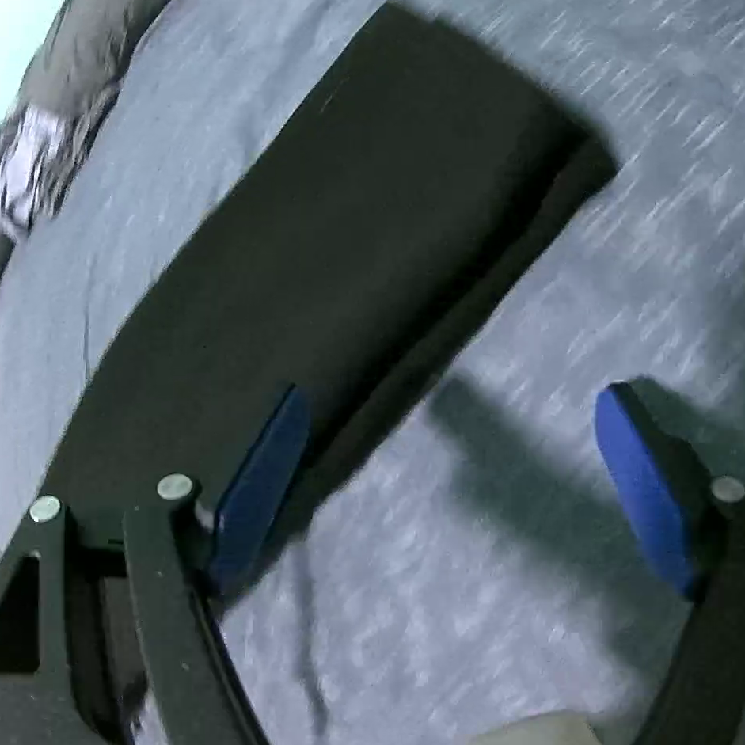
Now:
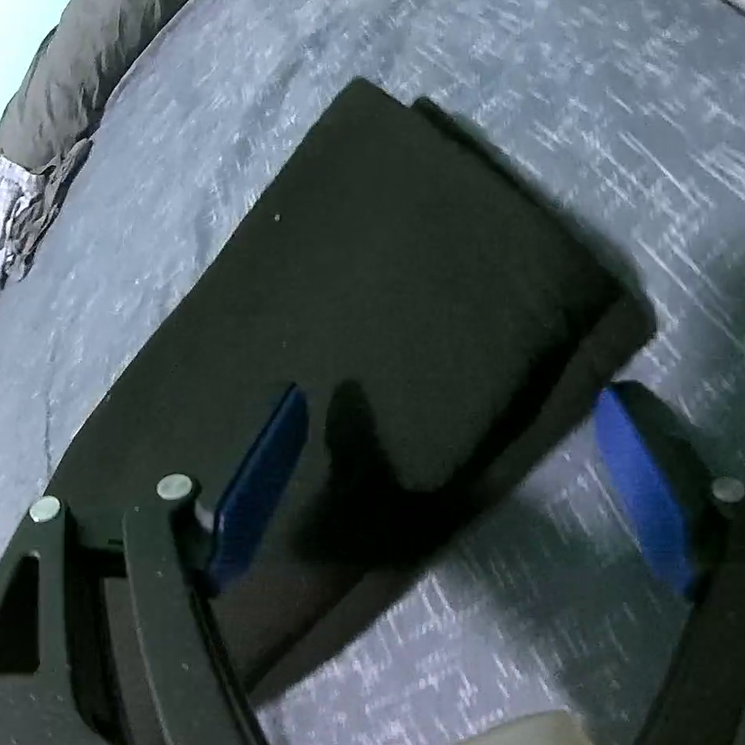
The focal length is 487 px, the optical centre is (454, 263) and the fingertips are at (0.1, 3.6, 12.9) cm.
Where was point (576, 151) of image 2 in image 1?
[560, 50]
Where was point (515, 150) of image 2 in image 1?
[515, 52]
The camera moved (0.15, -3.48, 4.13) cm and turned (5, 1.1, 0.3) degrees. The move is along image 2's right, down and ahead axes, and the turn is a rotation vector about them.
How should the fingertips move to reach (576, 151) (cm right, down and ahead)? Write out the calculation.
Same point in image 1: (560, 50)
Lens distortion: too large to triangulate
Estimated depth ≈ 14.4 cm
Right of the camera ≈ 3.8 cm
Down from the camera ≈ -3.4 cm
Offset = (right, down, depth) - fingertips = (3.8, -3.4, 14.4) - (0.1, 3.6, 12.9) = (3.7, -7.0, 1.5) cm
Would closing now pinch that exact spot? no
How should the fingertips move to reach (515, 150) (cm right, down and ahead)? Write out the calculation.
Same point in image 1: (515, 52)
Lens distortion: too large to triangulate
Estimated depth ≈ 15.6 cm
Right of the camera = (x - centre x) × depth / focal length = (515 - 454) × 15.6 / 487 = 2.0 cm
Down from the camera = (y - centre y) × depth / focal length = (150 - 263) × 15.6 / 487 = -3.6 cm
Offset = (right, down, depth) - fingertips = (2.0, -3.6, 15.6) - (0.1, 3.6, 12.9) = (1.9, -7.2, 2.7) cm
Would closing now pinch that exact spot? no
